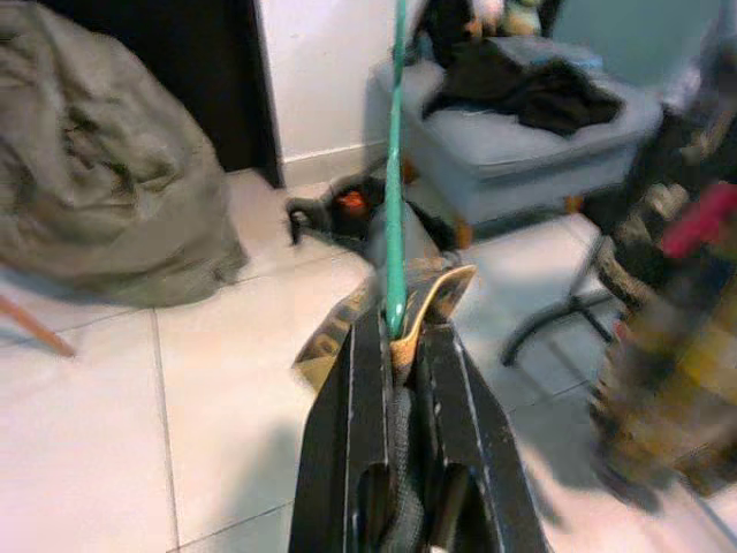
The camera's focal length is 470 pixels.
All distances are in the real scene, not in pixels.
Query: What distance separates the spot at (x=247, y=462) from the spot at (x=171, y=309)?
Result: Around 42.0cm.
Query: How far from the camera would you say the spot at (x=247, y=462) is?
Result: Around 87.2cm.
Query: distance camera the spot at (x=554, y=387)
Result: 100.8cm from the camera.
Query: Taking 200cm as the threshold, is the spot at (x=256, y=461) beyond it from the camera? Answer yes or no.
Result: No
